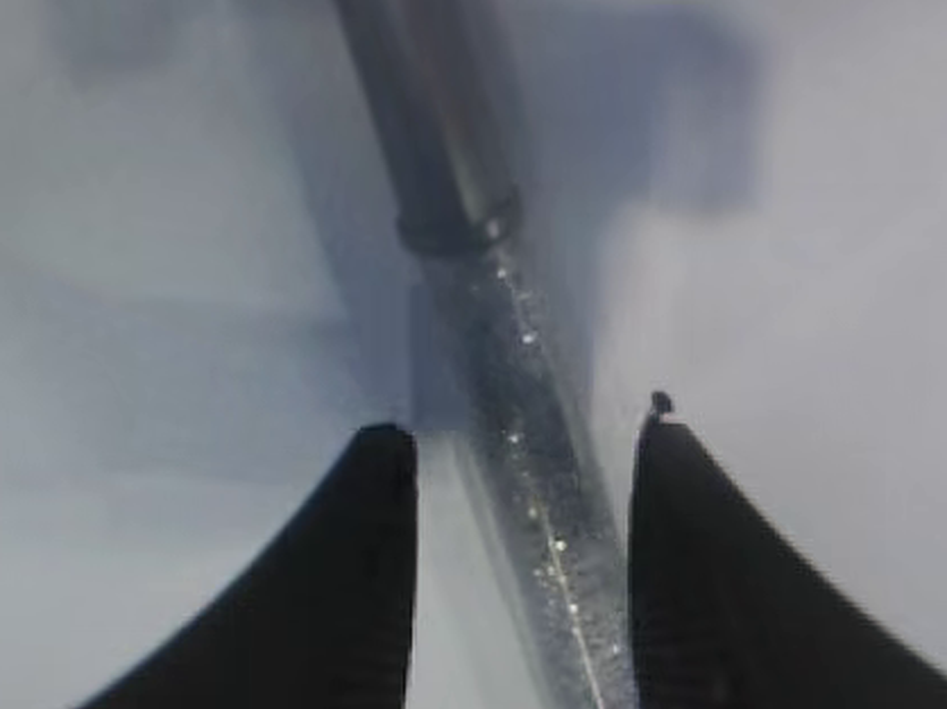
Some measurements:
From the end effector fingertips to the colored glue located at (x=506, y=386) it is 14mm.
